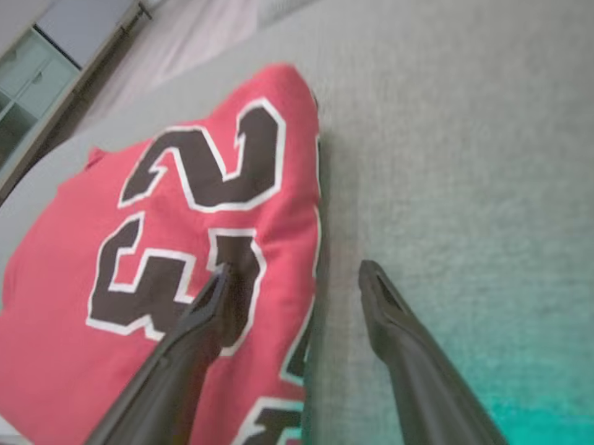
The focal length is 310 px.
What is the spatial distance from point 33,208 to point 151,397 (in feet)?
1.162

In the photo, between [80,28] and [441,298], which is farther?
[80,28]

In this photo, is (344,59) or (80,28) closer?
(344,59)

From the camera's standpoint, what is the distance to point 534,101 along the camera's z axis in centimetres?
10.1

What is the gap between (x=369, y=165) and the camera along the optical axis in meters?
0.119

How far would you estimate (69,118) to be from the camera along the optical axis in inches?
83.90

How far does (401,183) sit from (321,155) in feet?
0.130

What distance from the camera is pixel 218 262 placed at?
98 mm

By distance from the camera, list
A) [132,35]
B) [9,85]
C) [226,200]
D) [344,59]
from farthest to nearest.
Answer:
[132,35], [9,85], [344,59], [226,200]

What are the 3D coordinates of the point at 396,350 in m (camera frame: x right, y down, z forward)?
(0.023, 0.030, 0.070)

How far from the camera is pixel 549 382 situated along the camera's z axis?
0.065 meters

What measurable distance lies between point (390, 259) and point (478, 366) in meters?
0.037

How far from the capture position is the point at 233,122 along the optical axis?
0.391ft

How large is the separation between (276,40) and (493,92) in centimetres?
16.9

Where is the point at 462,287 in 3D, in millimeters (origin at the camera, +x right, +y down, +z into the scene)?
(46, 18, 83)

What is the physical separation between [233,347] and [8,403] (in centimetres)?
10.9

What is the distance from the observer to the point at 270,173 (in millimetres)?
101

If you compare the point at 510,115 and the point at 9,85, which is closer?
the point at 510,115

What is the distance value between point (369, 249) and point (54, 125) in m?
2.682

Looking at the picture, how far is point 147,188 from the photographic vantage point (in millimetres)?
122

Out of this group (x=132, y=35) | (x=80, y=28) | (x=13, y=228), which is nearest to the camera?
(x=13, y=228)

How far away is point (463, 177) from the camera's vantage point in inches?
3.88

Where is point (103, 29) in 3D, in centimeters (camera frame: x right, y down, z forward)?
(-133.4, -133.5, 213.3)
